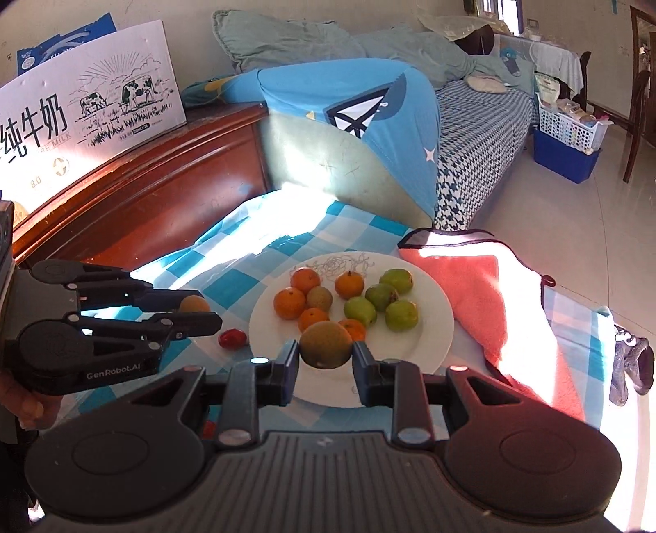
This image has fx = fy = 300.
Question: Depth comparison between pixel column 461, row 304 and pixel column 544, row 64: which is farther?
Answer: pixel column 544, row 64

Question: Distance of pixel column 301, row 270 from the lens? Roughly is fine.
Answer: 331 millimeters

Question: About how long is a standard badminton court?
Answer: A standard badminton court is about 13.4 metres long.

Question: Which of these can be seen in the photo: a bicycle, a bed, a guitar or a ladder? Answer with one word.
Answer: Bed

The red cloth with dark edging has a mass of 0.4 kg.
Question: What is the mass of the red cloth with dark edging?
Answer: 0.4 kg

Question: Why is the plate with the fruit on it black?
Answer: The plate is not black; it is white.

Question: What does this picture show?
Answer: A black gripper holds a round brown item over a plate of small orange, green and brown fruits on a checked cloth, with a second gripper at the left and a bed behind.

